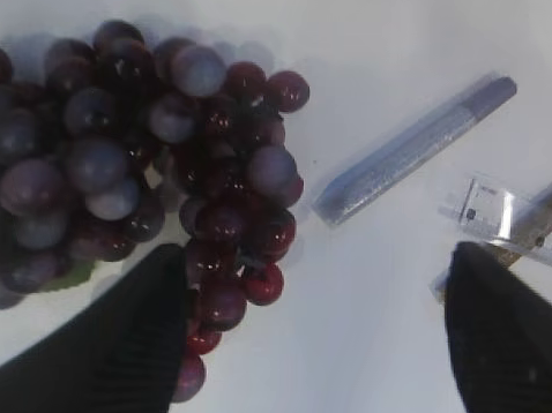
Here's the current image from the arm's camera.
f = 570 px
(1) how to center the jaws on the grape located at 198,69? left or right, up or down, how much
Options: 1.5 inches left, then 1.0 inches up | 1.5 inches right, then 1.0 inches up | 1.5 inches right, then 1.0 inches down | 1.5 inches left, then 1.0 inches down
Solution: 1.5 inches left, then 1.0 inches up
(2) How far forward until the jaws are level with the grape located at 198,69?
Options: 1.6 inches | 13.5 inches | 6.6 inches | 3.2 inches
Solution: 3.2 inches
(3) Straight-line distance, gripper fingertips to the silver glue pen?
Options: 13.3 inches | 2.1 inches | 3.8 inches | 7.2 inches
Solution: 7.2 inches
